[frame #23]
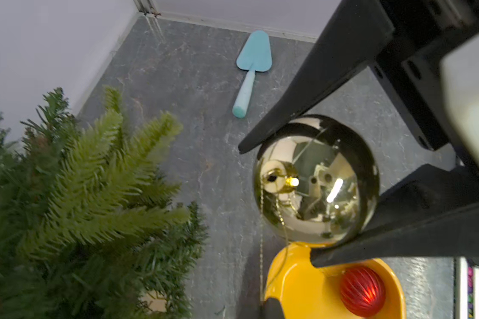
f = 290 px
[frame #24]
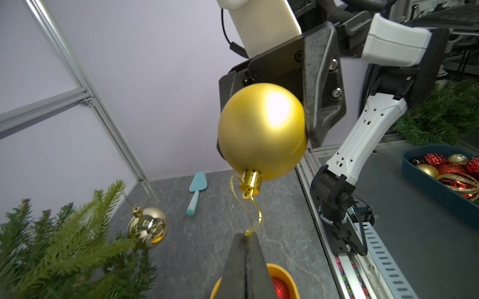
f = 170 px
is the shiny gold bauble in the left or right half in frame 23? Right.
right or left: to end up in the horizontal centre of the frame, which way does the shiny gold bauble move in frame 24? Right.
